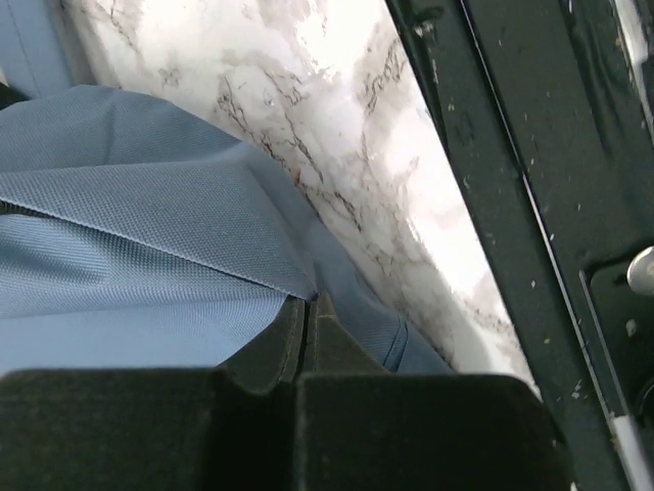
Tell which is farther away: the black rail near (532, 152) or the spot at pixel (155, 207). Reply in plain English. The black rail near (532, 152) sits farther back.
Tell which is farther away: the spot at pixel (233, 82) or the spot at pixel (67, 265). Reply in plain English. The spot at pixel (233, 82) sits farther back.
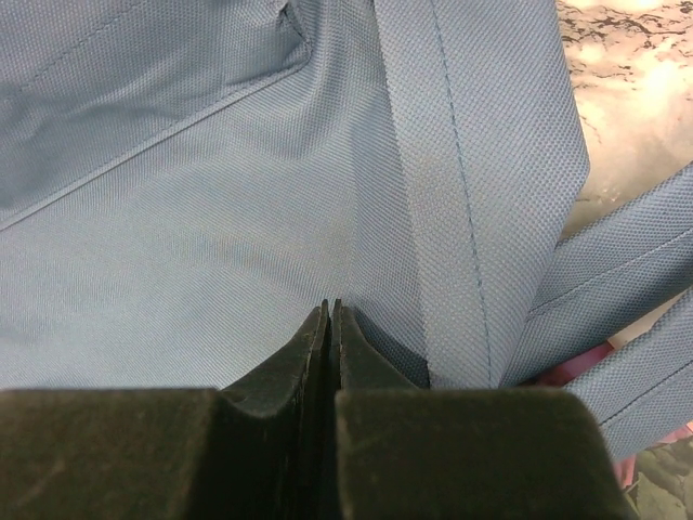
Tell which is farther away: the flat blue strap near (476, 163) or the spot at pixel (632, 61). Reply in plain English. The spot at pixel (632, 61) sits farther back.
Tell which is farther away: the spot at pixel (28, 208) or the spot at pixel (528, 216). Reply in plain English. The spot at pixel (28, 208) sits farther back.
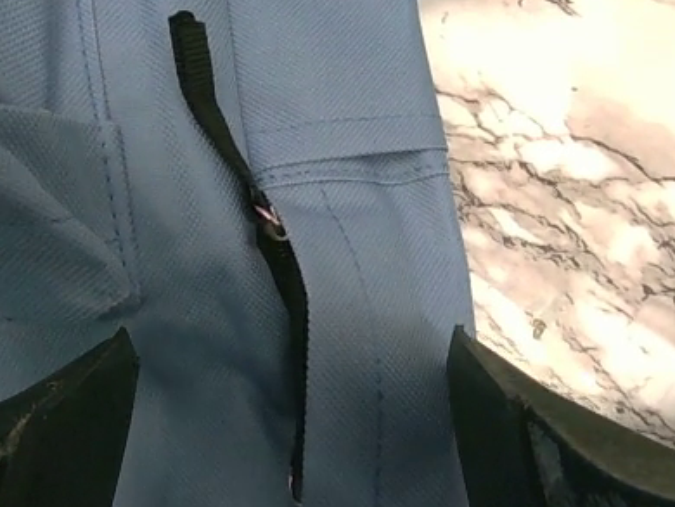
Tell which is farther away: the spot at pixel (559, 402) or the spot at pixel (286, 225). Reply in plain English. The spot at pixel (286, 225) sits farther back.
Tell which is farther away: the spot at pixel (502, 362) or the spot at pixel (258, 286). Reply in plain English. The spot at pixel (258, 286) sits farther back.
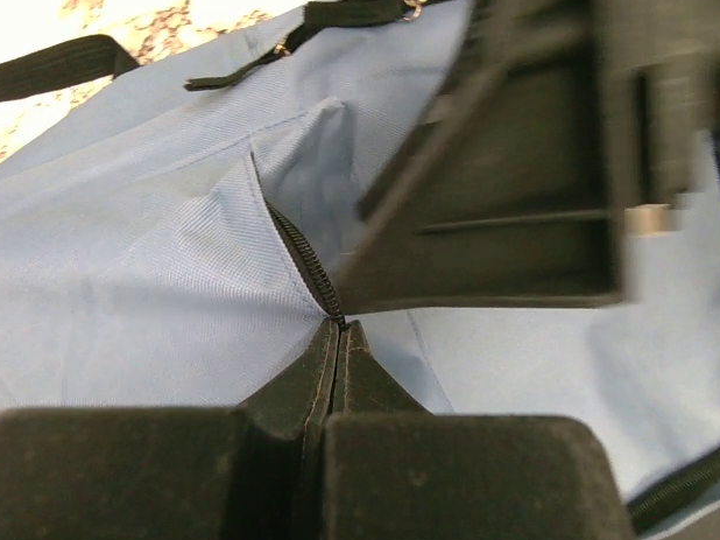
Tell which is farther away: the zipper near (298, 250) or the spot at pixel (313, 412). Reply in plain English. The zipper near (298, 250) sits farther back.
Tell which is farther away: the spot at pixel (75, 528) or the spot at pixel (161, 238). Reply in plain English. The spot at pixel (161, 238) sits farther back.
